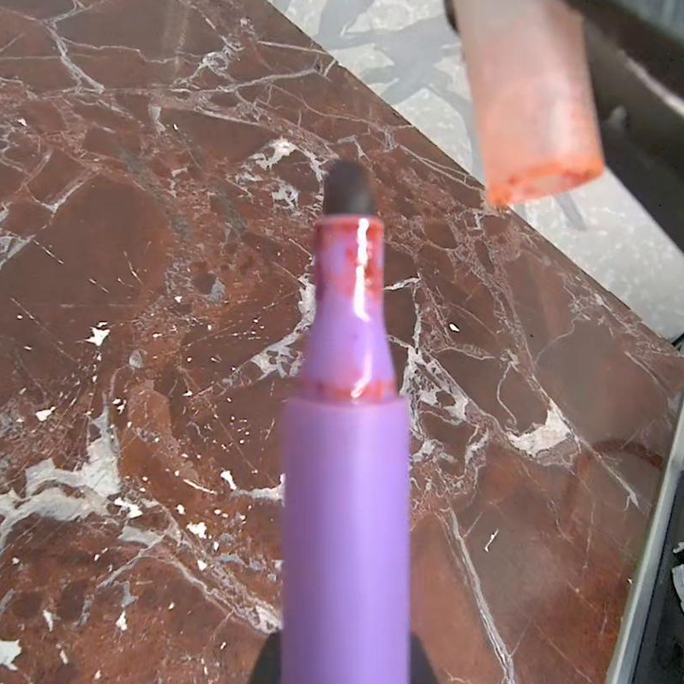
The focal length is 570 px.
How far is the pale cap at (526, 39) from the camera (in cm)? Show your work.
Physical size ≈ 1.5 cm
Edges: (462, 54), (582, 27)
Size in pixels = √((582 − 462)² + (54 − 27)²) = 123 px
Distance from the camera = focal length × physical size ÷ size in pixels = 570 × 1.5 ÷ 123 = 7.0 cm
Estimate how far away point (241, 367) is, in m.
0.33
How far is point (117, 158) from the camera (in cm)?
38.6
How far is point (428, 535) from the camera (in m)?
0.31
